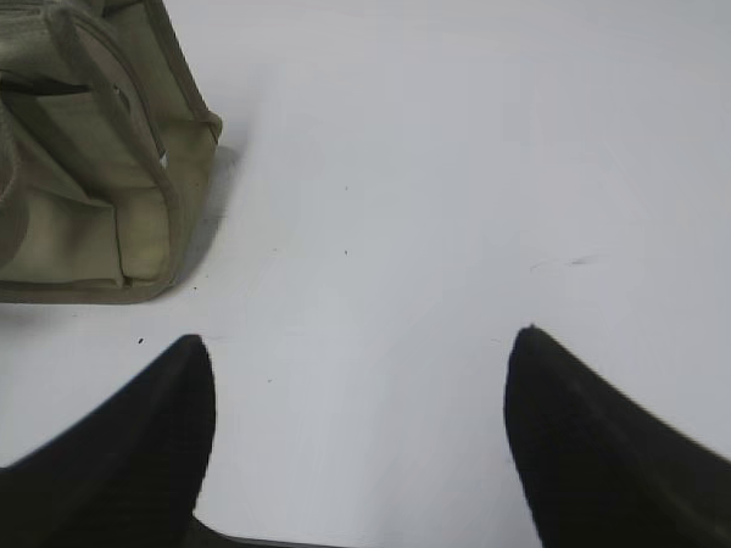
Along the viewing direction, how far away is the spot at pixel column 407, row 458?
Roughly 27.8 cm from the viewpoint.

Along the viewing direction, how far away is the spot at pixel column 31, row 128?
Roughly 25.5 cm from the viewpoint.

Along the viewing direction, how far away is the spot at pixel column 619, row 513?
Roughly 7.5 cm from the viewpoint.

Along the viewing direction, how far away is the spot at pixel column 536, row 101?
Roughly 38.9 cm from the viewpoint.

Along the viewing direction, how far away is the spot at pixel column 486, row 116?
Roughly 38.5 cm from the viewpoint.

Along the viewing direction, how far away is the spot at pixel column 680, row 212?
Roughly 33.7 cm from the viewpoint.

